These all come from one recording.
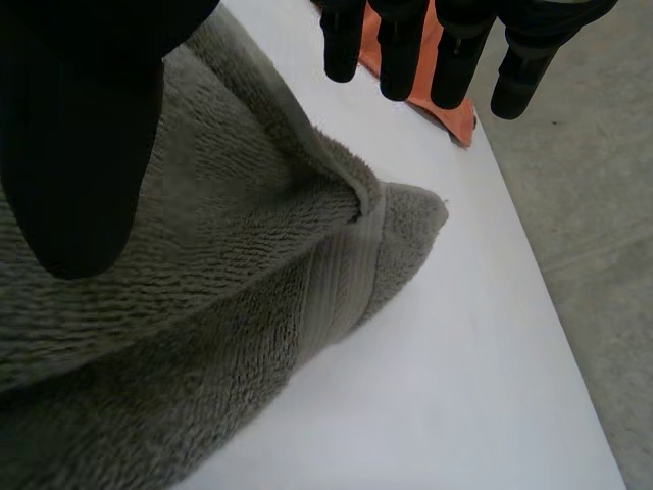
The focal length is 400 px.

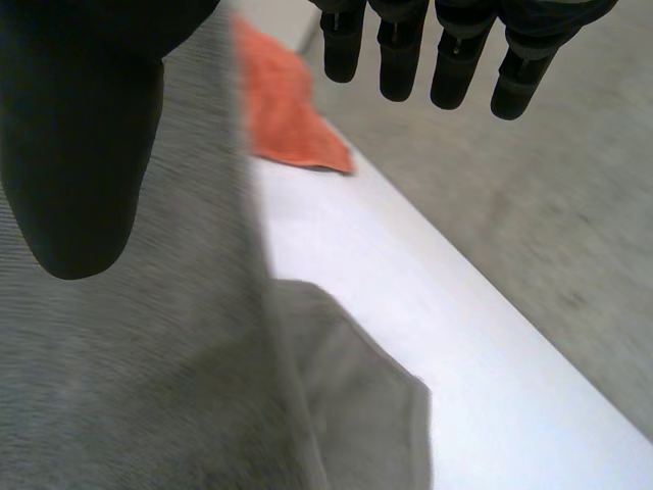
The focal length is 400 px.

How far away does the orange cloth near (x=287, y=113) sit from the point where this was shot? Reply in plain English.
That's 56.6 centimetres.

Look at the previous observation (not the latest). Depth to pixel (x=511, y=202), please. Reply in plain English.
The depth is 62.3 centimetres.

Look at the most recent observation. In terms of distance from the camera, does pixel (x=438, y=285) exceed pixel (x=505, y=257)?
Nope.

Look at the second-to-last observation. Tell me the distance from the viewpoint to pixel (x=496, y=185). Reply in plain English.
About 60.0 centimetres.

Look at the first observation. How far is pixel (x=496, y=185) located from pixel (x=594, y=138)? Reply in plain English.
That's roughly 14.3 centimetres.

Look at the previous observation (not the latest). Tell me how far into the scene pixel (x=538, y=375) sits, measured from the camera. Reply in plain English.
Somewhere near 39.3 centimetres.

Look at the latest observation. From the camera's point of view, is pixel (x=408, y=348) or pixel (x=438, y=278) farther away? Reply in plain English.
My answer is pixel (x=438, y=278).

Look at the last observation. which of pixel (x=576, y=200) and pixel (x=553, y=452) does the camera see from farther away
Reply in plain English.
That's pixel (x=576, y=200).

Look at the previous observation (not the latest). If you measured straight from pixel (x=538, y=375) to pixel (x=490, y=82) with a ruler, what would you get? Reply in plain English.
Roughly 54.1 centimetres.

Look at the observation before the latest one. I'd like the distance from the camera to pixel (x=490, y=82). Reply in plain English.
Its depth is about 72.2 centimetres.

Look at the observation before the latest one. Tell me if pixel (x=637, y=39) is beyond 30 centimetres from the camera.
Yep.

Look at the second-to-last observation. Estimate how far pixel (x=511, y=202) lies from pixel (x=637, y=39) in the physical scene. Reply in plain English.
Close to 27.1 centimetres.

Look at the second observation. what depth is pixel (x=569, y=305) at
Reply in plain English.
Roughly 59.7 centimetres.

